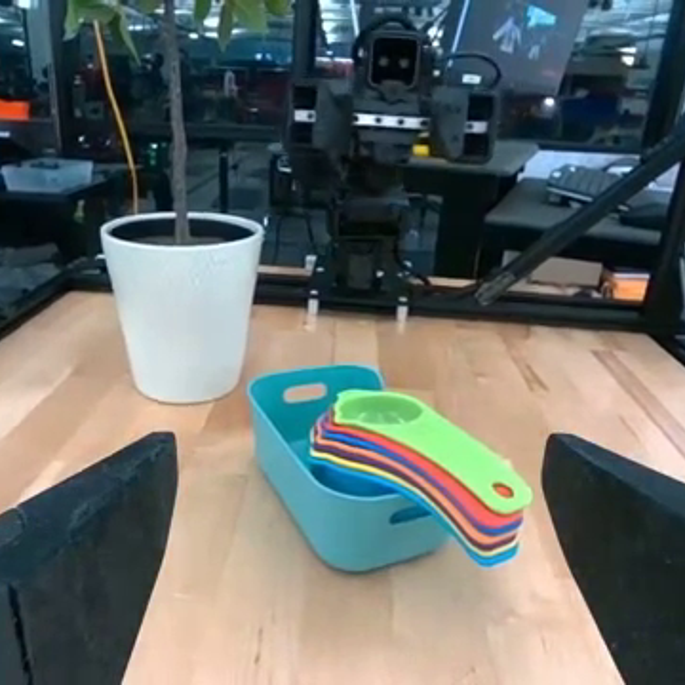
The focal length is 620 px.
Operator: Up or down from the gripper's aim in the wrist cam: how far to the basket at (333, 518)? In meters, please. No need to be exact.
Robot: Roughly 0.14m down.
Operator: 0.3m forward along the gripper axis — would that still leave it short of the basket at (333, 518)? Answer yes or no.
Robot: no
